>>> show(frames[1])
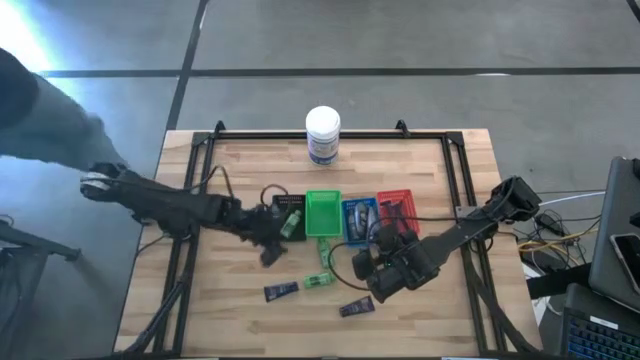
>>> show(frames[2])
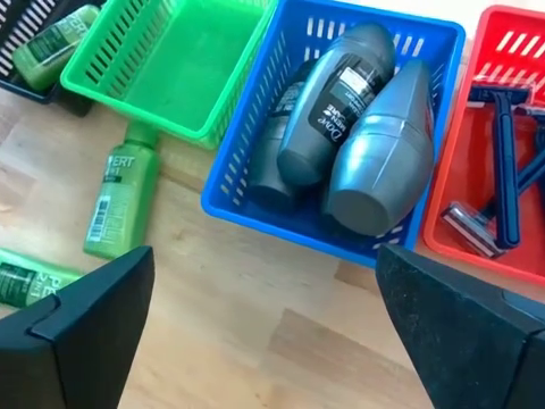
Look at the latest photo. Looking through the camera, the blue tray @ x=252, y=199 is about 23.1 centimeters away.
